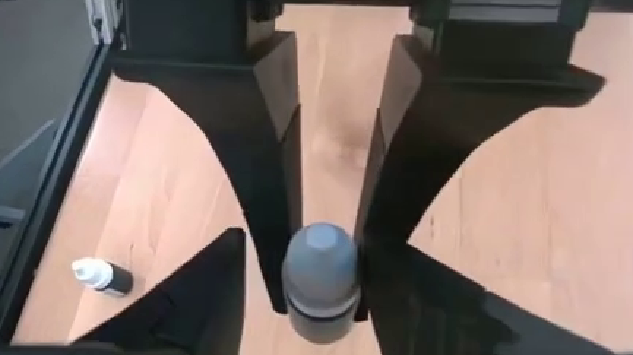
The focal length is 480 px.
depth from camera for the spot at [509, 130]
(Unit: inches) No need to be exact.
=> 12 inches.
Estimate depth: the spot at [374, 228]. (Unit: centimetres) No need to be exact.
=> 11 centimetres.
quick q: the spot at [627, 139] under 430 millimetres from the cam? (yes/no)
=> Yes.
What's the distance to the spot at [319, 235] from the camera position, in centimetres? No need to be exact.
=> 10 centimetres.
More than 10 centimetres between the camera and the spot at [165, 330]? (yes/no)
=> No.
